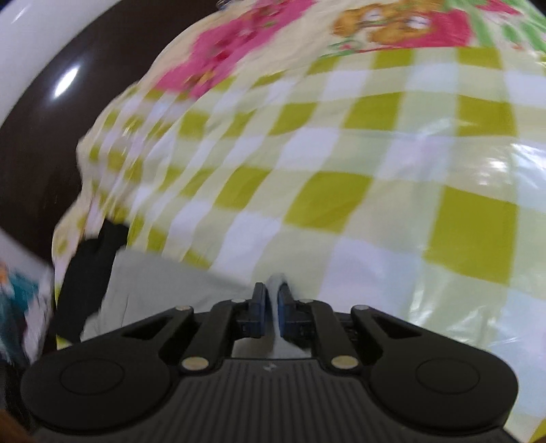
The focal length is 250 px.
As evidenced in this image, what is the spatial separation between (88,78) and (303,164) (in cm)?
97.8

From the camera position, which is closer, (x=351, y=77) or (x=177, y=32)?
(x=351, y=77)

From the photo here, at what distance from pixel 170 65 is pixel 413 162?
77.8 centimetres

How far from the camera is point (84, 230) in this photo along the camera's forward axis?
60.8 cm

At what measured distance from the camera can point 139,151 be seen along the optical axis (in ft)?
1.84

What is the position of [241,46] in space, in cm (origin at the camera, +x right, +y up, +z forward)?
(-9.0, 57.5, 65.4)

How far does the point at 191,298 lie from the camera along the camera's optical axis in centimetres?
20.5

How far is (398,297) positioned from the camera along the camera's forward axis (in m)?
0.12

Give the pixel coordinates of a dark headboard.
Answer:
[41,143]

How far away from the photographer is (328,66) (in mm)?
309

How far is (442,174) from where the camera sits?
0.14m

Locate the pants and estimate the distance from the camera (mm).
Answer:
(164, 283), 239 mm

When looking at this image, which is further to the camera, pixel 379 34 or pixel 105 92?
pixel 105 92

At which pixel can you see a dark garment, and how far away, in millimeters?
(89,273), 381 millimeters

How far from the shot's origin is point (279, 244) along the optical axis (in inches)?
7.56

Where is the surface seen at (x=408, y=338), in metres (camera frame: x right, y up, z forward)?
(0.041, -0.033, 0.062)

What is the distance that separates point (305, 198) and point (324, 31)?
503 millimetres

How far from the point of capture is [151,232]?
350 mm

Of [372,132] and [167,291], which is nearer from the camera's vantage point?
[372,132]

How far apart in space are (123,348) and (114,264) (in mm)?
328
